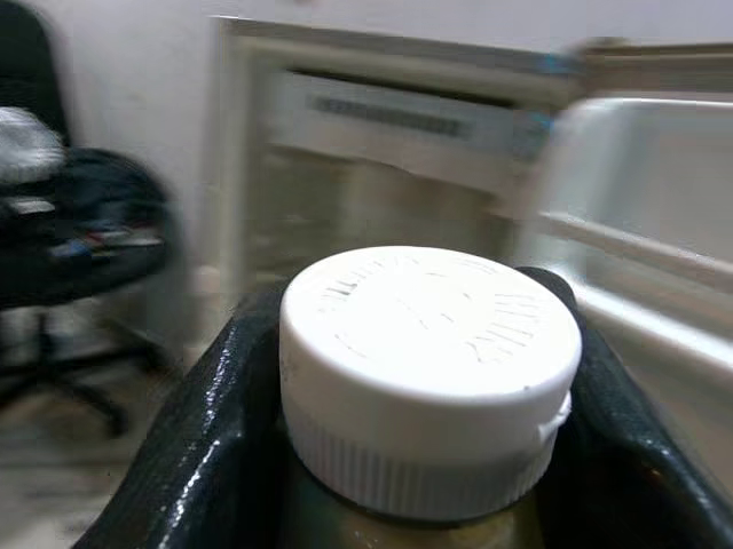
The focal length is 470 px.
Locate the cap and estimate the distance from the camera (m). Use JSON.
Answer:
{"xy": [430, 371], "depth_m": 0.055}

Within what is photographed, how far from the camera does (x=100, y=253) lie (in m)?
0.996

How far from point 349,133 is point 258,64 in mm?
141

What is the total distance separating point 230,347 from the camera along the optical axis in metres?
0.066

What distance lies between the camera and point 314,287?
66 millimetres

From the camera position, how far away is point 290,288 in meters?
0.066

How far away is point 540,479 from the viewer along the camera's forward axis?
0.068 meters

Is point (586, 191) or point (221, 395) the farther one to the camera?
point (586, 191)

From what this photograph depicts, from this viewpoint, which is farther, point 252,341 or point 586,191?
point 586,191

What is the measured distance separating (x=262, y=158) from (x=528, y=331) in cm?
61.4

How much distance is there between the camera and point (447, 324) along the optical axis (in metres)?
0.061

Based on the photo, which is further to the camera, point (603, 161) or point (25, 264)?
point (25, 264)

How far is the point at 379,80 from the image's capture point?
21.55 inches

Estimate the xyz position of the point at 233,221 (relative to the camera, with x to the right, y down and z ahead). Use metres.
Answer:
(-0.178, -0.063, 0.622)

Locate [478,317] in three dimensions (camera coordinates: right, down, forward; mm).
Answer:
(15, 7, 63)

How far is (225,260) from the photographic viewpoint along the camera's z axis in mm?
636

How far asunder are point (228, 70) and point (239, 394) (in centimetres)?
58.5
